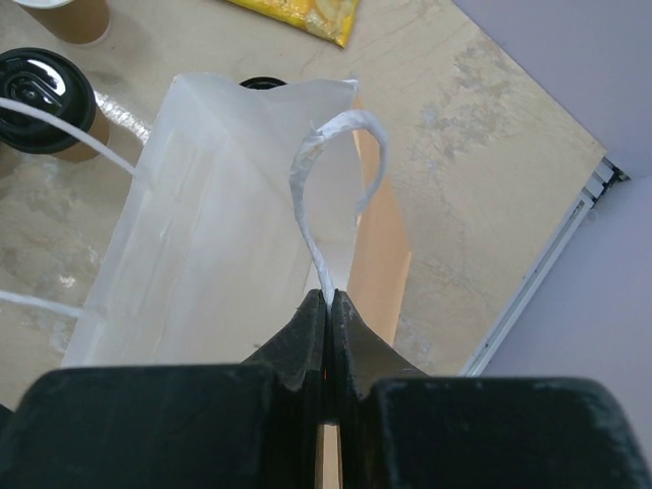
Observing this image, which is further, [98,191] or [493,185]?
[493,185]

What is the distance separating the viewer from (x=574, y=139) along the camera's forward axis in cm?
55.5

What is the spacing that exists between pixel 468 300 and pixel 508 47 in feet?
1.12

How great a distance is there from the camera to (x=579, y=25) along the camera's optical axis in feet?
1.48

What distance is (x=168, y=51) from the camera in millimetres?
452

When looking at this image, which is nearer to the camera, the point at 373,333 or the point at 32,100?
the point at 373,333

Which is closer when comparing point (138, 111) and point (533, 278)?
point (138, 111)

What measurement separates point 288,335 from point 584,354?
0.46 meters

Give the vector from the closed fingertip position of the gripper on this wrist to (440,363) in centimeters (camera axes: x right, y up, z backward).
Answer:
(13.5, -12.3, -35.2)

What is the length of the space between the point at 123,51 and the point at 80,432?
52.2cm

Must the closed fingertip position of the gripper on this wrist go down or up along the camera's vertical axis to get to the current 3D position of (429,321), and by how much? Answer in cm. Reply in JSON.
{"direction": "down", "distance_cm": 7.0}

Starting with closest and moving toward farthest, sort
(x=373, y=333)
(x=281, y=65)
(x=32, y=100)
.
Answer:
(x=373, y=333) < (x=32, y=100) < (x=281, y=65)

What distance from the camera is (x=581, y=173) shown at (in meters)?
0.56

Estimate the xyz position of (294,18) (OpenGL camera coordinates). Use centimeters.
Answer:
(-4.6, 27.1, -46.5)

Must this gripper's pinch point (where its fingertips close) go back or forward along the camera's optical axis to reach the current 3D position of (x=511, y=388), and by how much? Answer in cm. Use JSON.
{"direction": "back", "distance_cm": 11.7}

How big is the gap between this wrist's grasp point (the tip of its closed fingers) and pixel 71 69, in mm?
343

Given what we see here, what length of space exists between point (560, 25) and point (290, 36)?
0.32m

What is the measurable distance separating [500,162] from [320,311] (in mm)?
487

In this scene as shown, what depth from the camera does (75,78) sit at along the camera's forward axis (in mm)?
341

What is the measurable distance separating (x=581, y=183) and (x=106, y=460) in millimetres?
647

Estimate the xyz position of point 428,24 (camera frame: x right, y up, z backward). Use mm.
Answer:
(123, 294, -518)

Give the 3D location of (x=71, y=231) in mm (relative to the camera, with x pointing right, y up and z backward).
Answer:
(-281, 20, -424)

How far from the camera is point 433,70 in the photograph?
516 mm

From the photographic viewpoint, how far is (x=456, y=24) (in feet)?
1.73

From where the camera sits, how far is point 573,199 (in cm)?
55.1

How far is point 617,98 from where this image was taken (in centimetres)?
49.1

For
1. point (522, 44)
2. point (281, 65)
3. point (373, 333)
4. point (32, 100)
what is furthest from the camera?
point (522, 44)
